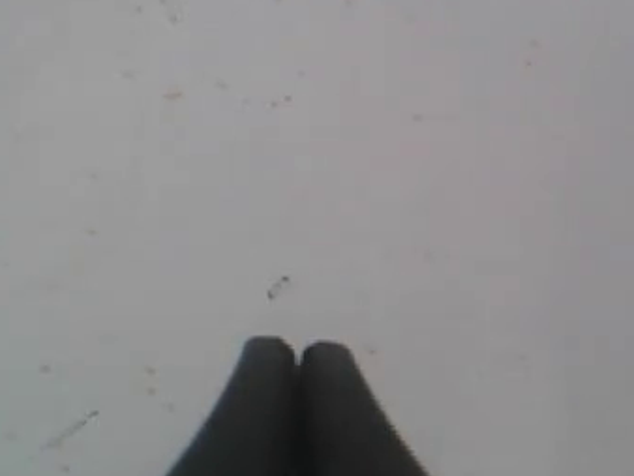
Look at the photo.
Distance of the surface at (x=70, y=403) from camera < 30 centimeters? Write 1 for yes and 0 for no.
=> 1
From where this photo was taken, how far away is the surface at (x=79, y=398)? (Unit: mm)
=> Close to 247 millimeters.
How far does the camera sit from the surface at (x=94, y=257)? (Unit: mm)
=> About 253 millimeters.
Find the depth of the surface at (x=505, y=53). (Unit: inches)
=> It's roughly 10.8 inches from the lens.
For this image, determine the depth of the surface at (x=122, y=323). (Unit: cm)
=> About 25.1 centimeters from the camera.
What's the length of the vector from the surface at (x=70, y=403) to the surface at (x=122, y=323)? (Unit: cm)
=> ~2.5 centimeters
